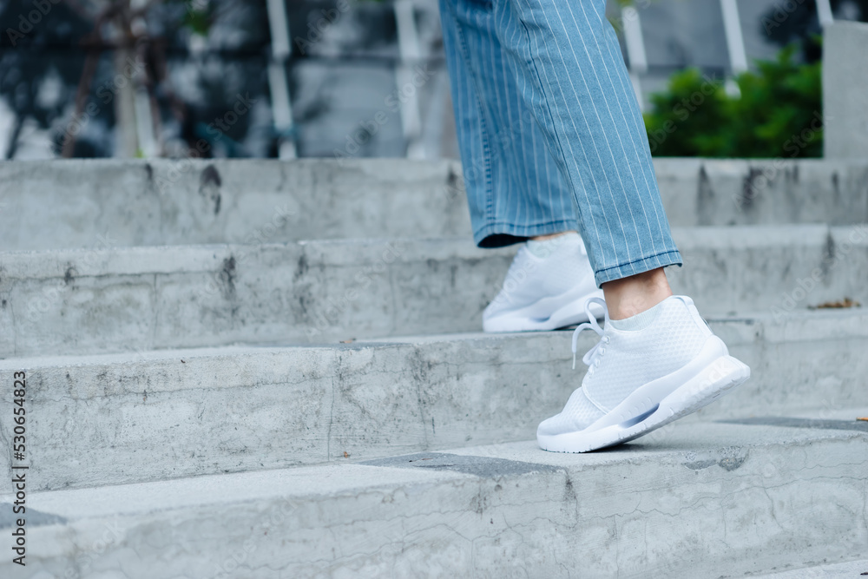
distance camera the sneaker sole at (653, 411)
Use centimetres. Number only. 153.8
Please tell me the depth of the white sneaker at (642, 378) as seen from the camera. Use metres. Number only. 1.540
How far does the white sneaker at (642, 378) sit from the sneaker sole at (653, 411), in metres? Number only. 0.041
